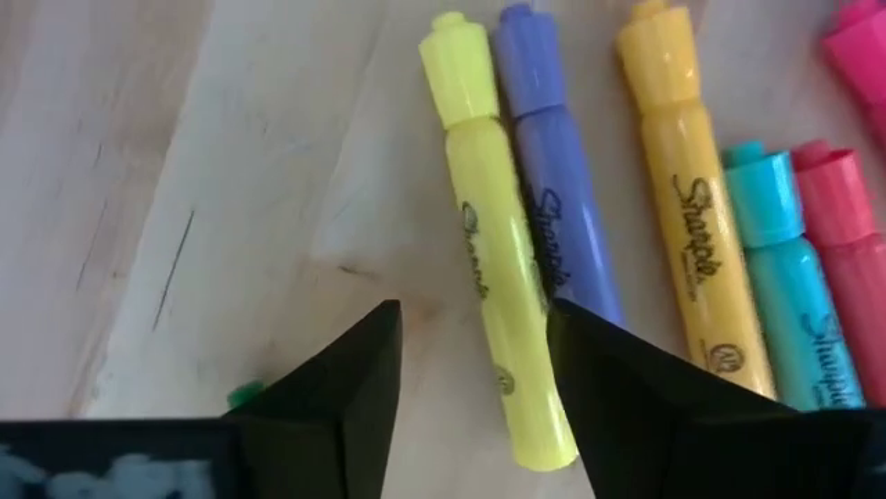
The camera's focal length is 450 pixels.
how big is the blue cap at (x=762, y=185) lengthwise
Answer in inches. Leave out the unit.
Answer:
1
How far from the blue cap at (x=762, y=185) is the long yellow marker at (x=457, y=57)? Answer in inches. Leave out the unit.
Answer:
3
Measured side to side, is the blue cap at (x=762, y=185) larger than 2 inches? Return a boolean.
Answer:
false
